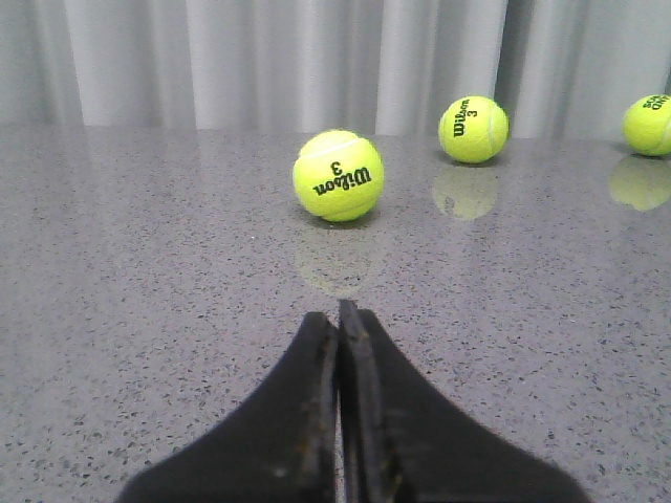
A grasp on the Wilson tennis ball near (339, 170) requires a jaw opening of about 6.5 cm.
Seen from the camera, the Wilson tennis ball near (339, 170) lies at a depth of 35.7 cm.
